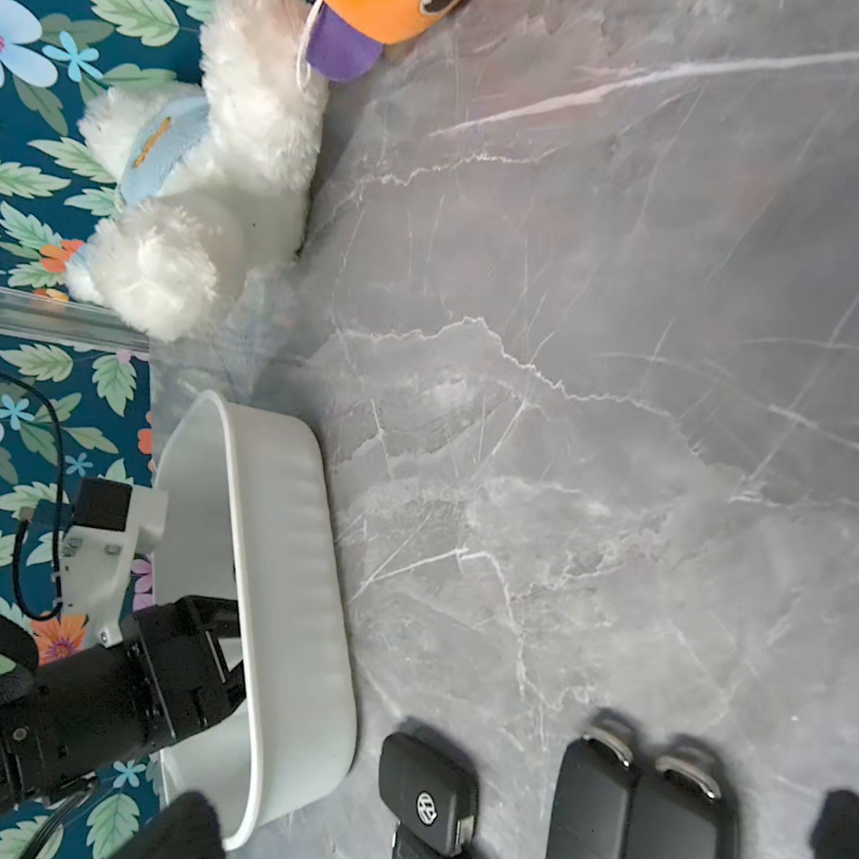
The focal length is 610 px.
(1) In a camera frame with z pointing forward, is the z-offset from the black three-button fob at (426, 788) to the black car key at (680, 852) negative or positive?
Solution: Negative
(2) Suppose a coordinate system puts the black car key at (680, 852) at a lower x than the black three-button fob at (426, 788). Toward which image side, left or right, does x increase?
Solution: Left
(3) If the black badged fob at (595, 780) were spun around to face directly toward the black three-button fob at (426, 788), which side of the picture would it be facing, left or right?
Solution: Left
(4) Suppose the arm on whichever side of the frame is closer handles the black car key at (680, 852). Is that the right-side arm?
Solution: Yes
